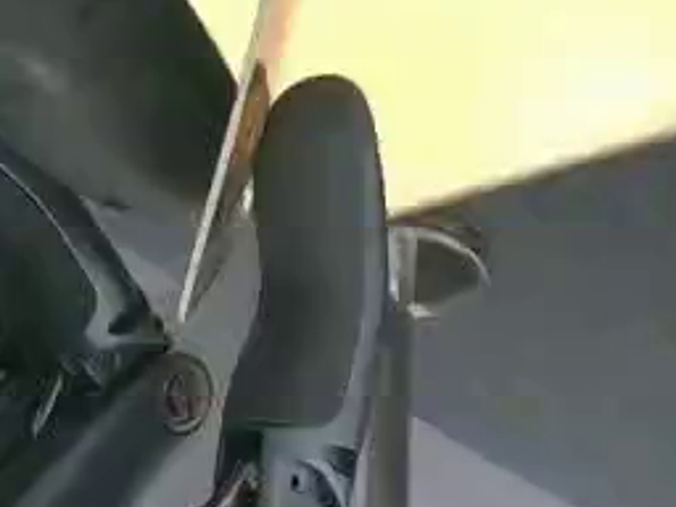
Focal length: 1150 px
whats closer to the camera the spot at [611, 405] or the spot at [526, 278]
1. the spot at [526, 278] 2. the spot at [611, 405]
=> 1.
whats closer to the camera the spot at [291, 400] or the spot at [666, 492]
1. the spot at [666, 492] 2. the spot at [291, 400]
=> 2.
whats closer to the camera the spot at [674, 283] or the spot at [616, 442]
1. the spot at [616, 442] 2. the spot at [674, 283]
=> 2.
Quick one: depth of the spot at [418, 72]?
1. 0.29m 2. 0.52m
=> 2.
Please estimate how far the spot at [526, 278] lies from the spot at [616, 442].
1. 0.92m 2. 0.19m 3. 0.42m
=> 1.
